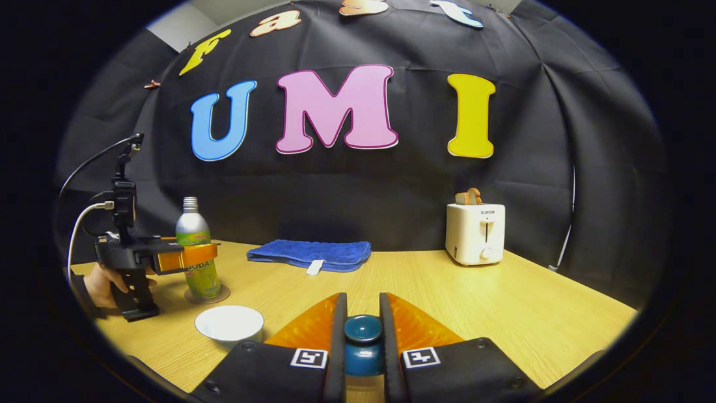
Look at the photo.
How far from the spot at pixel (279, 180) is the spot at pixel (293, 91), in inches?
13.3 inches
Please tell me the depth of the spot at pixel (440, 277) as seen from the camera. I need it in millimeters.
412 millimeters
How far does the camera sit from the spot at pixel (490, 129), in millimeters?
522 millimeters
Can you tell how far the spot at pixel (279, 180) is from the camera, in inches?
25.7 inches
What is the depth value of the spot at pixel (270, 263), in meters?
0.557 meters
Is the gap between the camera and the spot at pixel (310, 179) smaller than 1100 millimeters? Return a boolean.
True
